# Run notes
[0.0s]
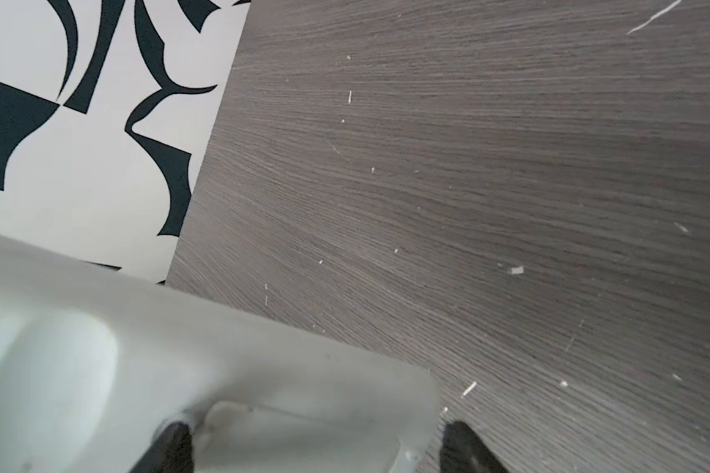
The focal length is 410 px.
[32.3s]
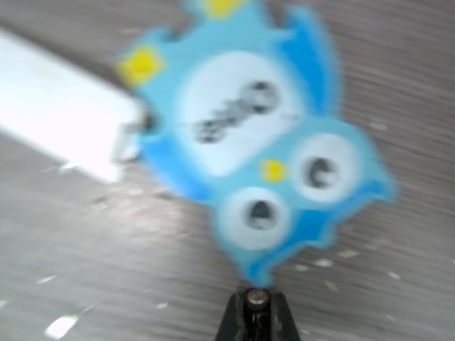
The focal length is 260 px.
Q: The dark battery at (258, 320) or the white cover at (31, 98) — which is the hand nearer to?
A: the dark battery
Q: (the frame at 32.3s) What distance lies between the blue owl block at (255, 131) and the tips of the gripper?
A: about 6.2 cm
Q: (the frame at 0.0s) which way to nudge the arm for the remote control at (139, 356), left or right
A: left
